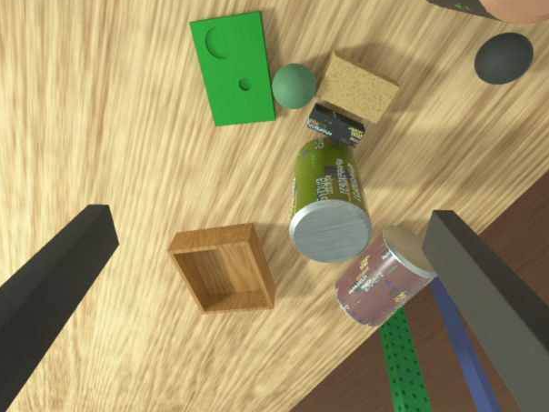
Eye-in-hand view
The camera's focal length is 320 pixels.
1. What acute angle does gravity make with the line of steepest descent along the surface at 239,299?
around 0°
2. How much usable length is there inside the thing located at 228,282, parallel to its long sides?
around 115 millimeters
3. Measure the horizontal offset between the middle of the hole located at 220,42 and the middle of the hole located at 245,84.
around 42 millimeters
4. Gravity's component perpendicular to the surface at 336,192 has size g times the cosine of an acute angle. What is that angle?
around 90°
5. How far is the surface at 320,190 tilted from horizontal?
around 90°
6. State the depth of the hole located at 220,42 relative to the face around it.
around 3 millimeters
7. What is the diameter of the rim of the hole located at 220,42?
around 27 millimeters
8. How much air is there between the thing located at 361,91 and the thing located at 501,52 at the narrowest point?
around 61 millimeters
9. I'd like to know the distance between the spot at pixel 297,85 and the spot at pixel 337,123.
around 58 millimeters
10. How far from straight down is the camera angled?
around 36°
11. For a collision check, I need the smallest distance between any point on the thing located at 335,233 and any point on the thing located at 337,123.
around 4 millimeters
